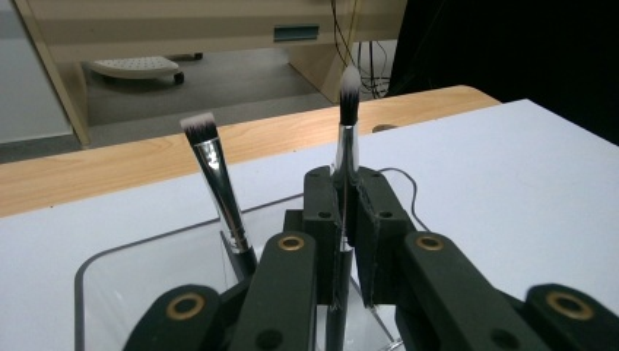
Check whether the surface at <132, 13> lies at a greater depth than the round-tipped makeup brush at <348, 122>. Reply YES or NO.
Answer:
YES
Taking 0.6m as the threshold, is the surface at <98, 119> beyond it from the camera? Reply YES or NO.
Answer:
YES
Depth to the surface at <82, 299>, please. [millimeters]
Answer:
187
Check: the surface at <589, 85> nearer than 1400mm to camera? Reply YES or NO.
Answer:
YES
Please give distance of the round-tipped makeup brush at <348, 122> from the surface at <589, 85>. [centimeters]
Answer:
129.2
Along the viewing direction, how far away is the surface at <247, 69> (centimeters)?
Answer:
189.8
